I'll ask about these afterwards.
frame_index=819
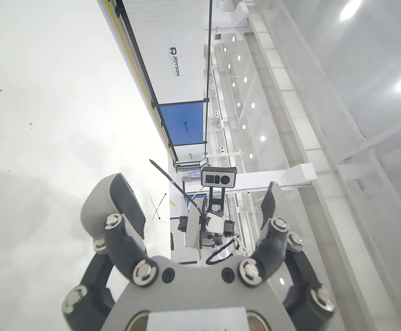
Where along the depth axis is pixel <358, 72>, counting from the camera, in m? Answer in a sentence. It's roughly 2.34 m from the lens.
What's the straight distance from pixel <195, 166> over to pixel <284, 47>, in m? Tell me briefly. roughly 4.04 m
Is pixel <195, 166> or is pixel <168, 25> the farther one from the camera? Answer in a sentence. Pixel <195, 166> is the more distant one.
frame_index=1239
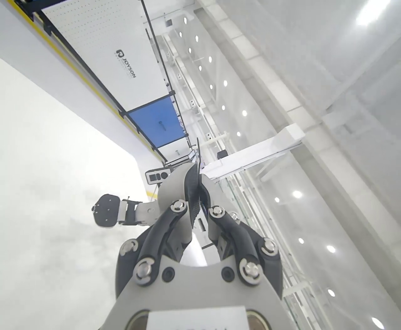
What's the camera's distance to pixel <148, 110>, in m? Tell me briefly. About 2.51 m from the camera.
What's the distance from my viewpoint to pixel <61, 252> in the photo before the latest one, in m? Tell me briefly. 0.16 m from the camera.
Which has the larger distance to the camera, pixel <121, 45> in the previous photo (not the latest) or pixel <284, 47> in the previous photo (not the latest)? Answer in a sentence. My answer is pixel <284, 47> in the previous photo (not the latest).
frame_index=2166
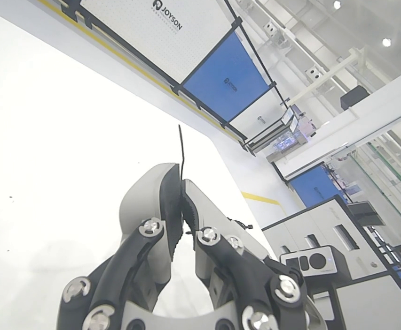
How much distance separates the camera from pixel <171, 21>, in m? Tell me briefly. Roughly 2.07 m from the viewpoint.
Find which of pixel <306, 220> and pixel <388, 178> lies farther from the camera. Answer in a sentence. The more distant is pixel <388, 178>.
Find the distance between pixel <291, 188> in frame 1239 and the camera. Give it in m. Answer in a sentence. That's 3.91 m.
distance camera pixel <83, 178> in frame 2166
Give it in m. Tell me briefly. 0.25 m.
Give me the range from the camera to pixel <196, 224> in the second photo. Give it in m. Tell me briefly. Approximately 1.19 m.
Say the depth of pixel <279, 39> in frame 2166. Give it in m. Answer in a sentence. It's about 4.96 m away.
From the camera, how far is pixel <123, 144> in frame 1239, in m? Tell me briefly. 2.11 m from the camera.
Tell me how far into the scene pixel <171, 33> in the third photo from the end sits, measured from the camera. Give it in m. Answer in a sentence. It's 1.64 m away.
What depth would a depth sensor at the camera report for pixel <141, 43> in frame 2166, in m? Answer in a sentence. It's roughly 2.12 m from the lens.
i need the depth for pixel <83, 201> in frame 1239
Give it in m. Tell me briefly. Roughly 0.36 m.
